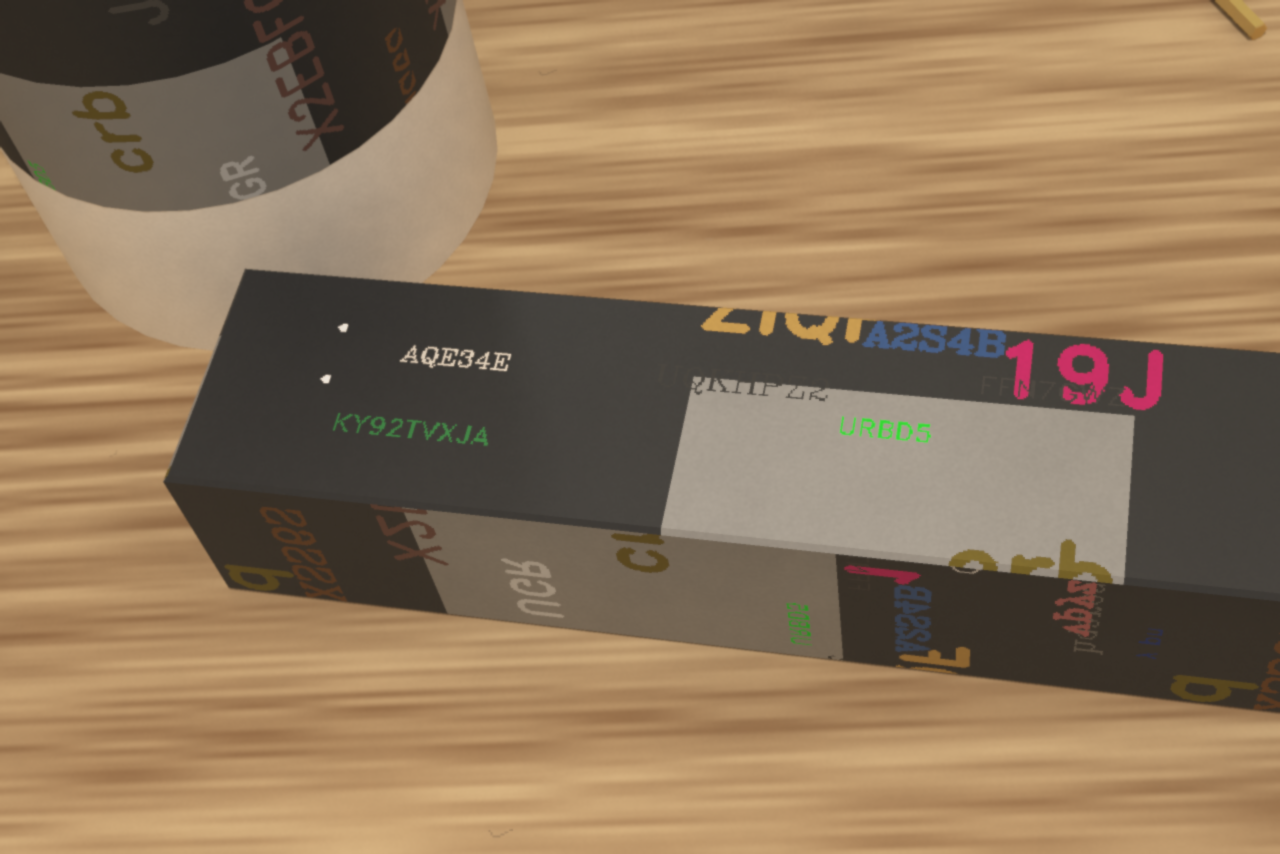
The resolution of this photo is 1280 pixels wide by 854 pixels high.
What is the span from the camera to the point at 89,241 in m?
0.333

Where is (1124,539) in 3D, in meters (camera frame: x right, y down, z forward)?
(0.068, 0.016, 0.266)

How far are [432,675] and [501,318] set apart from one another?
2.33 inches

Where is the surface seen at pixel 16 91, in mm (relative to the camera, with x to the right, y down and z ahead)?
(-99, -53, 299)

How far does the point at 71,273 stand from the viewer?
36.5cm

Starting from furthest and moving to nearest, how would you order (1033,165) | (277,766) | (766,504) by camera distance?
(1033,165), (277,766), (766,504)

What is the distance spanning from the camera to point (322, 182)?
1.049 ft

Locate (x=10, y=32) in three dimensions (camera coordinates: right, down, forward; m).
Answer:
(-0.095, -0.060, 0.286)

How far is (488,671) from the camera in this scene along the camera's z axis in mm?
306

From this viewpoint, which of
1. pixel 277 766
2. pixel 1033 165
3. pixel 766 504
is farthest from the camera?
pixel 1033 165

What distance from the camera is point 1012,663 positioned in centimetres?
28.9

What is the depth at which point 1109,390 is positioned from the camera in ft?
0.918

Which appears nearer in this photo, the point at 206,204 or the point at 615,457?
the point at 615,457

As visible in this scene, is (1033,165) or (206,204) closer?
(206,204)

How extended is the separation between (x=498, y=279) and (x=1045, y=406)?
11.5 cm

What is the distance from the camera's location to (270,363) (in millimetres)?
302

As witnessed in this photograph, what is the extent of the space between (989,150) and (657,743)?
0.133 m

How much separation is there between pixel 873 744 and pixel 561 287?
0.351ft

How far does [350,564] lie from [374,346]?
0.116ft

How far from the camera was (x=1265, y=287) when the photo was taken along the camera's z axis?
330 mm

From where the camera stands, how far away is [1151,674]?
0.928 ft

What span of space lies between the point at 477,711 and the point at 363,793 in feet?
0.072

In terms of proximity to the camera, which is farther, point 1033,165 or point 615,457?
point 1033,165
